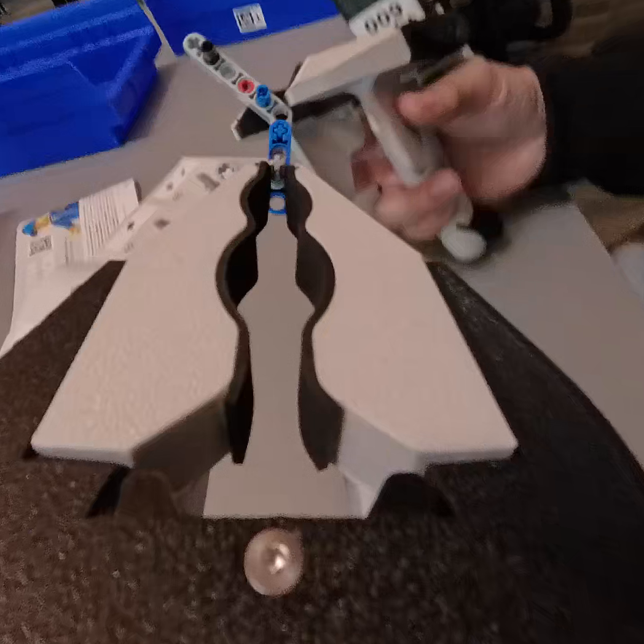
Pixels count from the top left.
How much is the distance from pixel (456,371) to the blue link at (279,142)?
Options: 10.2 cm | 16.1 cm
10.2 cm

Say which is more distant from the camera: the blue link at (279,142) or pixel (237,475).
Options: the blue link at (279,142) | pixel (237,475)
pixel (237,475)

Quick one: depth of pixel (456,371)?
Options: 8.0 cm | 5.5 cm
8.0 cm

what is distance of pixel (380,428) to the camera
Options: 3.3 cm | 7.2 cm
7.2 cm

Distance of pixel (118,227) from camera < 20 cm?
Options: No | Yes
No

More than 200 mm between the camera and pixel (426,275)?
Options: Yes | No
No

